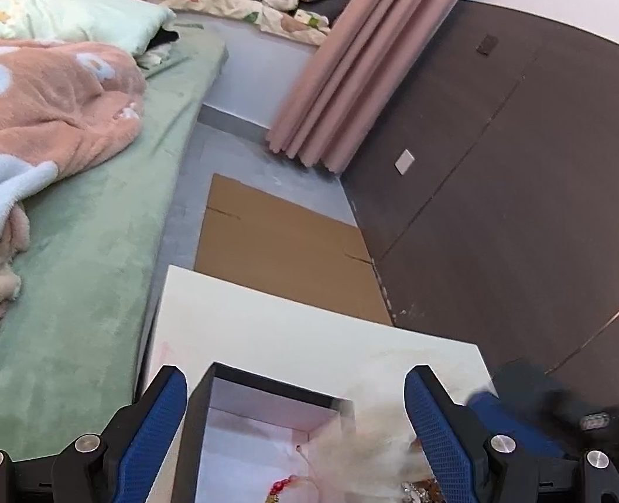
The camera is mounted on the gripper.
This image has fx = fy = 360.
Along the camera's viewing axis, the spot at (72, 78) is 36.6 cm out.
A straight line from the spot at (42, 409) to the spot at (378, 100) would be 165.7 cm long.
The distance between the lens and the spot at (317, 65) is 139.0 cm.
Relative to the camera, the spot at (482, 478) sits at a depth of 6.0 cm.
